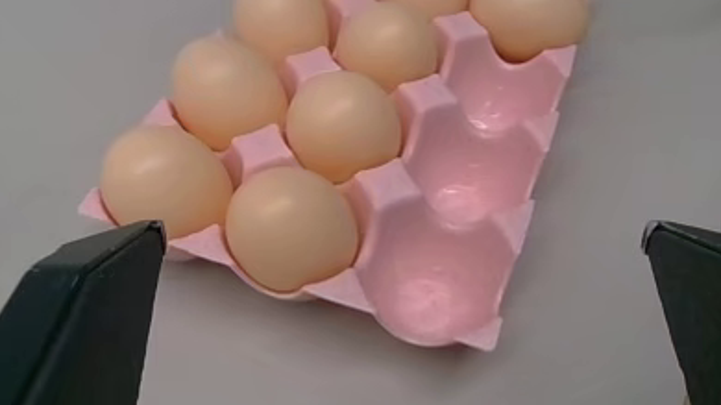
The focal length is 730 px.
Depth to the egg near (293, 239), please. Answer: Estimated at 21.0 cm.
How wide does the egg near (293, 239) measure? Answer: 3.9 cm, roughly.
